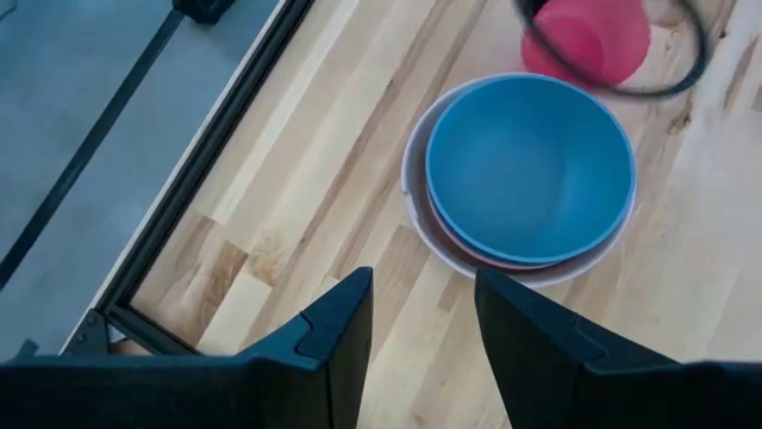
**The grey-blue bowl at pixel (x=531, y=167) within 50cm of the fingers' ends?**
yes

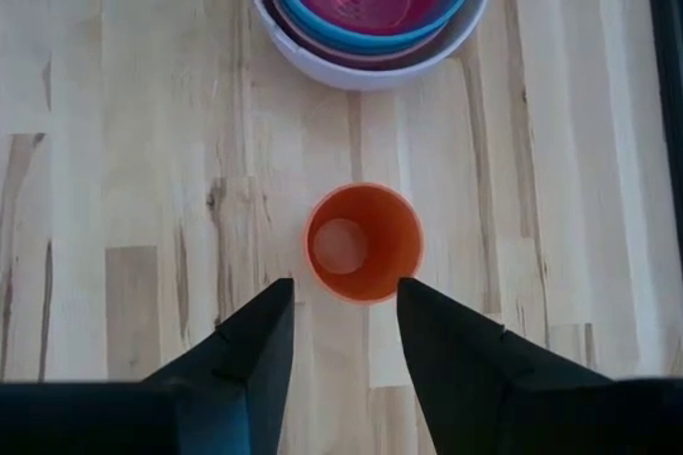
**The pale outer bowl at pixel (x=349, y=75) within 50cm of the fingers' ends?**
yes

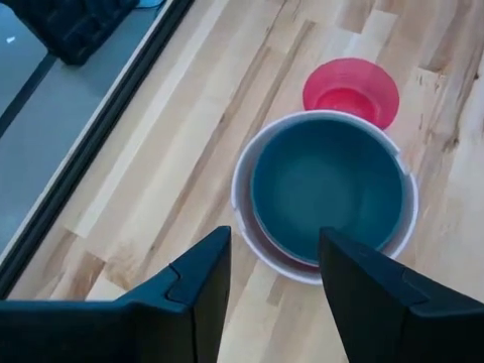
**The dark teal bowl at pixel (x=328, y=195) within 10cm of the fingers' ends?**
no

